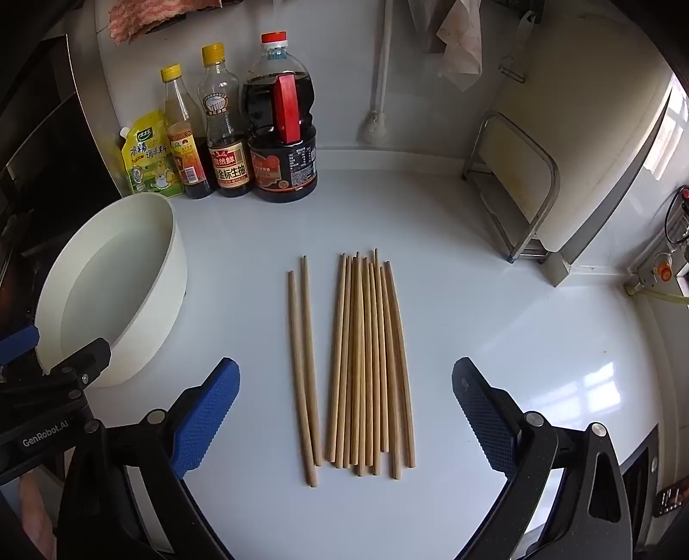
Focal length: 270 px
distance camera to the board near <516, 180> = 30.7 centimetres
distance camera to the spot at <449, 440> = 22.0 centimetres
distance camera to the spot at <395, 374> = 25.6 centimetres
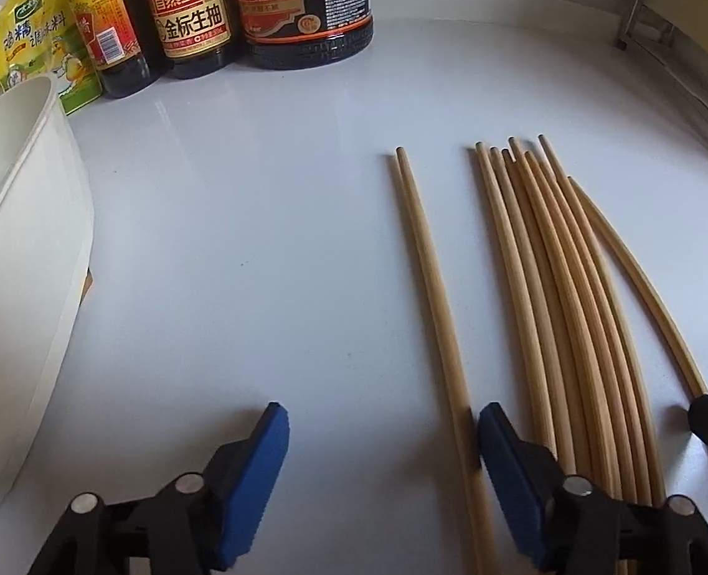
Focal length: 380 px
distance camera to the white glossy tabletop near <259, 244> = 16.3 centimetres
distance camera to the spot at <167, 352> = 14.0 centimetres
distance camera to the spot at <538, 311> = 13.4 centimetres
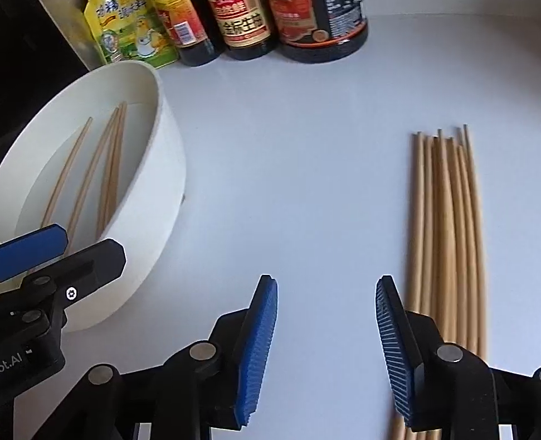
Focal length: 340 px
distance camera to the spot at <292, 100> = 32.4 centimetres
distance camera to the spot at <38, 286> = 10.5 centimetres
distance camera to the spot at <464, 323> = 18.2 centimetres
